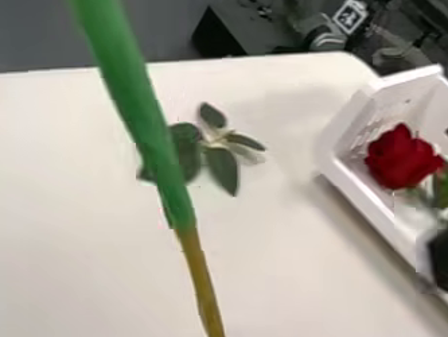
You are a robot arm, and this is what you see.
which is narrower irl: the red flower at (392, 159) or the big green leaf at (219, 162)?
=> the big green leaf
In the wrist camera image, does the big green leaf need to be moved right or left to be at the red flower?
=> right
